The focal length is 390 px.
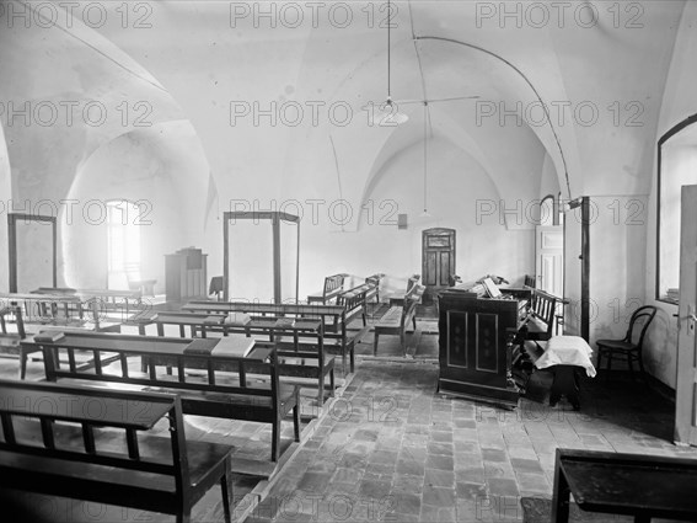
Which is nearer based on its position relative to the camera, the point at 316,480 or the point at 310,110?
the point at 316,480

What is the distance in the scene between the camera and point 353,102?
6.64 m

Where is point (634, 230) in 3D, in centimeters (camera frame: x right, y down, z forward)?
(381, -41, 512)

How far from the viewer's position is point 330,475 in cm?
280

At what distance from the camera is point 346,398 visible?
4.40 metres

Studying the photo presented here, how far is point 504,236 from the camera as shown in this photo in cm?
1179

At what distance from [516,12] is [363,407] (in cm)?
495

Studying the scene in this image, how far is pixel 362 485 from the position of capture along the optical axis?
268 cm

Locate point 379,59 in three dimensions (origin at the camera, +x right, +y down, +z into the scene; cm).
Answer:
(46, -302, 578)

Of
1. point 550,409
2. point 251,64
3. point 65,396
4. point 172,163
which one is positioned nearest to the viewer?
point 65,396

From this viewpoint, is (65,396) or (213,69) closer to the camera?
(65,396)

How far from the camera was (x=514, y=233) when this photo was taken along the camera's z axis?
38.2 feet

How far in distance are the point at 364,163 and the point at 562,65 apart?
6613 millimetres

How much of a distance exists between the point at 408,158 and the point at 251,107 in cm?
764

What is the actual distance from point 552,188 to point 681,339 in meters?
7.39

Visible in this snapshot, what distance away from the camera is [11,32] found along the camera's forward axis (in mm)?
1666

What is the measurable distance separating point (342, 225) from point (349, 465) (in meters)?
10.4

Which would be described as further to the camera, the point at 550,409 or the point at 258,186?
the point at 258,186

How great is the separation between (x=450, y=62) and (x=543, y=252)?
619 cm

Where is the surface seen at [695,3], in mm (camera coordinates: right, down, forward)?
(3390, -2525, 3759)

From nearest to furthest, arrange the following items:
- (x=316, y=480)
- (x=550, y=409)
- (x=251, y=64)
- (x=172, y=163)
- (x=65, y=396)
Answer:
(x=65, y=396), (x=316, y=480), (x=550, y=409), (x=251, y=64), (x=172, y=163)

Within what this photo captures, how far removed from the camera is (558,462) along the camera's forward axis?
1615 mm

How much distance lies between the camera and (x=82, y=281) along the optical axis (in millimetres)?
9186
